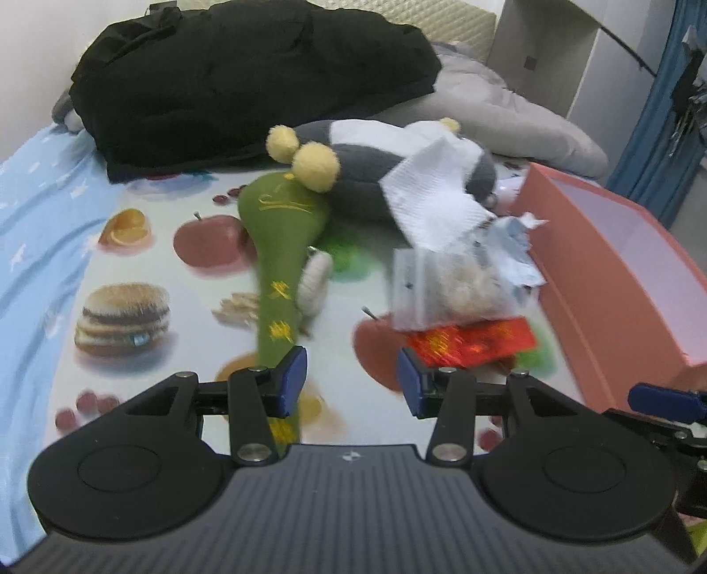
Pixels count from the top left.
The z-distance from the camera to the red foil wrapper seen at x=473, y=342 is 10.0 in.
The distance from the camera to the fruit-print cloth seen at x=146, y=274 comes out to 10.9 in.
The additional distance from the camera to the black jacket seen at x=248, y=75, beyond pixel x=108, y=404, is 8.6 in.
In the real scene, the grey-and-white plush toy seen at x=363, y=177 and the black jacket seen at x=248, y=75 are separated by 10.6 in, point to point.
